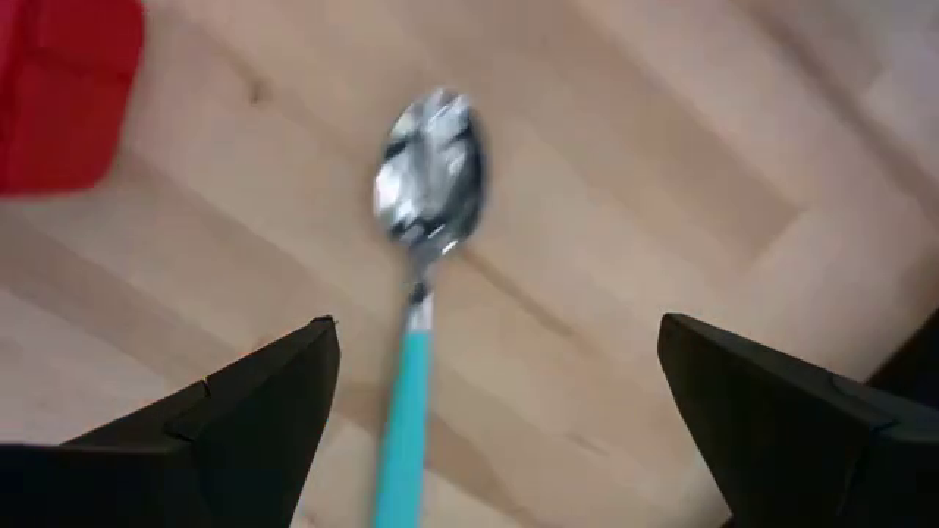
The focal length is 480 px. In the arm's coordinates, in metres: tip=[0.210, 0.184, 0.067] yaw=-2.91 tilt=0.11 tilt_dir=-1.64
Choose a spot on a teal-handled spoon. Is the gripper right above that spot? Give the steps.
Teal-handled spoon: at (421, 257)
Spot straight below the gripper: (488, 259)
Gap right in the picture ≈ -0.025 m
Gap up in the picture ≈ 0.002 m
Picture right, in the arm's axes = (cos(yaw), sin(yaw)) = (cos(-2.91), sin(-2.91)) = (-0.973, -0.230)
Picture up, in the arm's axes = (-sin(yaw), cos(yaw)) = (0.230, -0.973)
Move = gap right × picture right + gap up × picture up = -0.025 × (-0.973, -0.230) + 0.002 × (0.230, -0.973) = (0.025, 0.004) m
Target = tip + move = (0.210, 0.184) + (0.025, 0.004) = (0.235, 0.188) m
Distance to move = √(0.025² + 0.004²) = 0.025 m
Lined up (within 0.02 m)? 0.025 ≥ 0.02, so no
